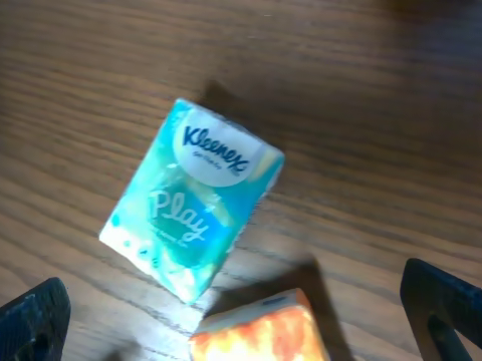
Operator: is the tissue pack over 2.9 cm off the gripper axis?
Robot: Nope
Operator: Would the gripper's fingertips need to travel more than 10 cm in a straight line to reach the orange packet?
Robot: Nope
